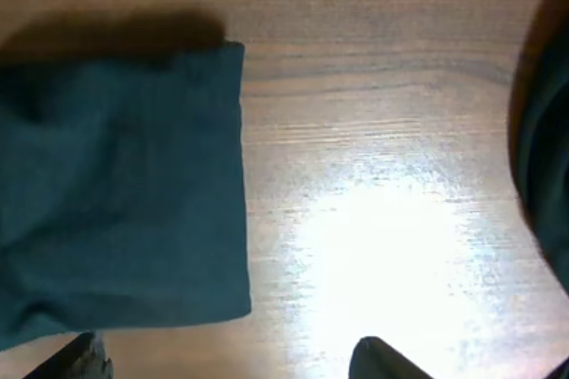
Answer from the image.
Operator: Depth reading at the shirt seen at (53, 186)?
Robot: 0.239 m
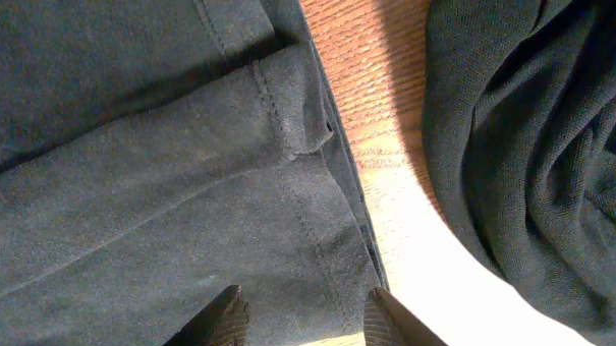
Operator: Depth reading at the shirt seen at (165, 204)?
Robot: 0.149 m
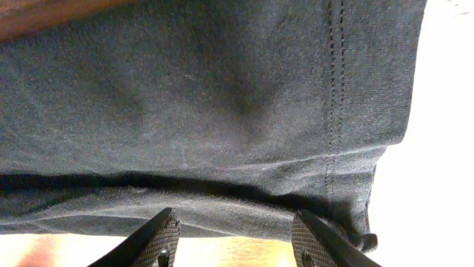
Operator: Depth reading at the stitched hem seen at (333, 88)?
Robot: 0.095 m
